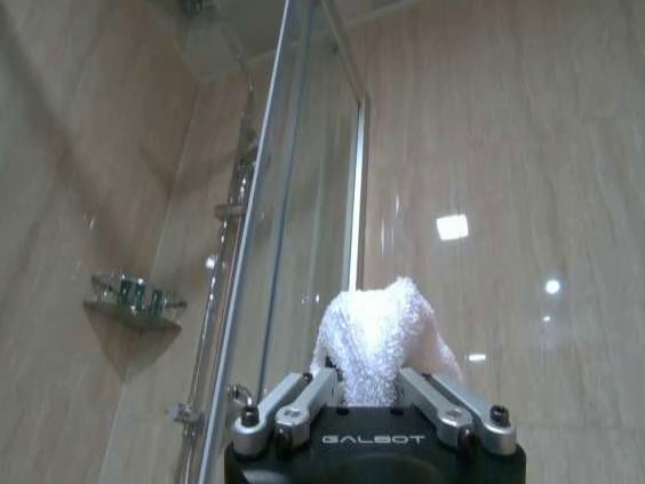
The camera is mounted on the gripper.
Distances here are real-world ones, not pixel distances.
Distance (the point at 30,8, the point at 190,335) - 894 mm
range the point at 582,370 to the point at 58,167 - 1503 mm
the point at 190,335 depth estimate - 1284 mm
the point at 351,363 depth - 189 mm
